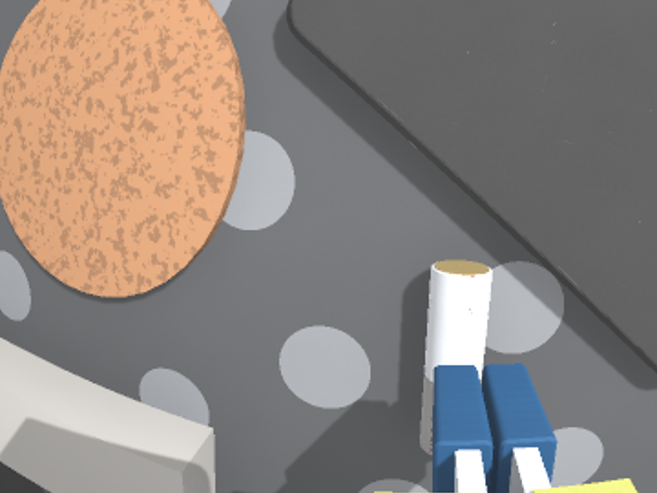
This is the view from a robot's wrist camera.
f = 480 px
Between the battery near (453,325) and the point at (302,322), the more distant from the lens is the point at (302,322).
Of the coaster near (119,126) and the phone near (561,101), the camera is farther from the coaster.
The z-distance from the camera to the block near (83,440) is 127 mm.
Along the camera's viewing axis, the point at (417,426) is 127 mm out.
The distance from the camera to the point at (156,88) comes out to 118 mm.
